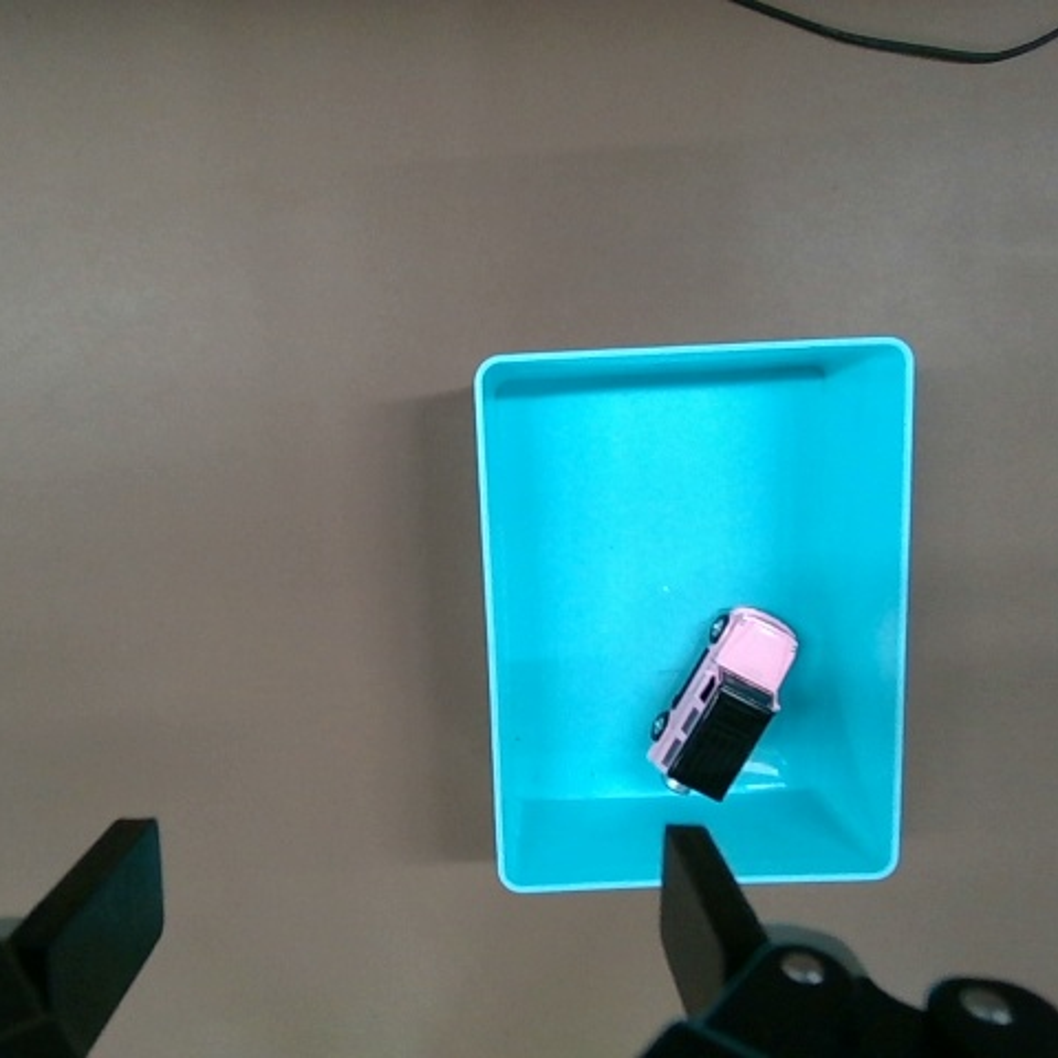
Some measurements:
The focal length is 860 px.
| breadth of the jeep located at [721, 702] | 5.7 cm |
| the jeep located at [721, 702] length estimate | 12.7 cm |
